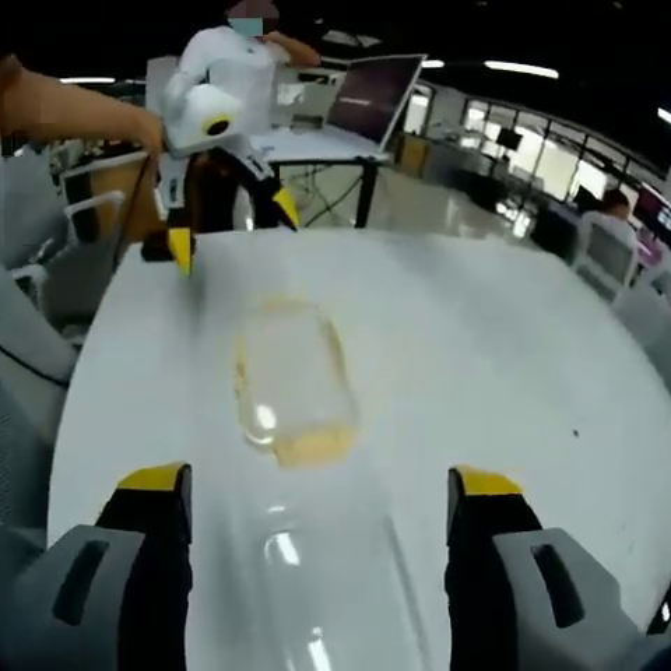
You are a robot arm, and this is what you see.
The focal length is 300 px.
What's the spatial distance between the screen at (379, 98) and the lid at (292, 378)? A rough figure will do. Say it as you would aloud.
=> Twenty-three inches.
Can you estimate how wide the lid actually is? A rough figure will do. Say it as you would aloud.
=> Four inches.
